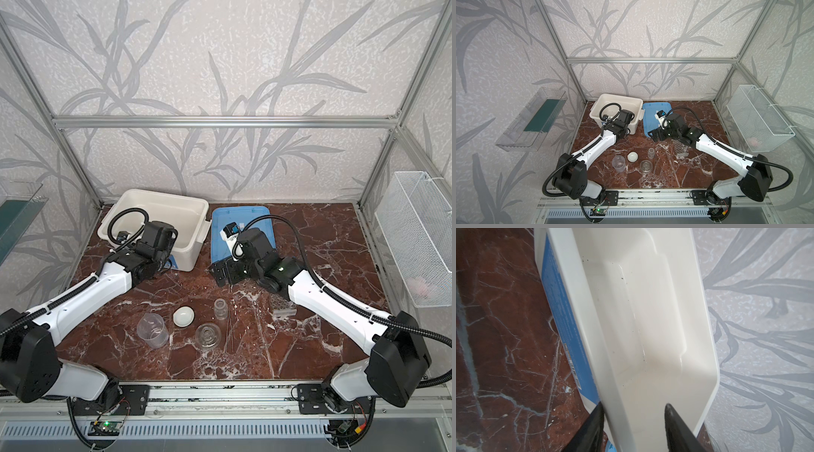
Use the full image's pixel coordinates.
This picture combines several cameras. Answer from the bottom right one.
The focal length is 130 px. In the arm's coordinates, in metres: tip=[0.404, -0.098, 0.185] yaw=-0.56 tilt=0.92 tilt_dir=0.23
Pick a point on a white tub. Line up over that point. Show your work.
White tub: at (649, 305)
Where the gripper would land: (627, 409)
Error right in the image ≈ 0.155 m
Error up in the image ≈ 0.153 m
Image right, in the arm's axes = (cos(yaw), sin(yaw)) = (cos(-0.56), sin(-0.56)) = (0.847, -0.531)
Image up, in the arm's axes = (-sin(yaw), cos(yaw)) = (0.531, 0.847)
Move = error right × image right + error up × image up = 0.155 × (0.847, -0.531) + 0.153 × (0.531, 0.847) = (0.213, 0.047) m
Goal = tip + move = (0.404, -0.098) + (0.213, 0.047) = (0.617, -0.051) m
Length of the move = √(0.213² + 0.047²) = 0.218 m
Lined up before the move (within 0.02 m)? 0.218 ≥ 0.02, so no
